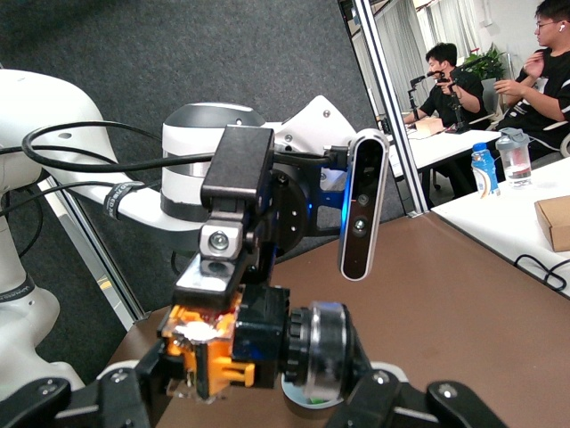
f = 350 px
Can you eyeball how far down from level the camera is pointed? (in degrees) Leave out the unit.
15
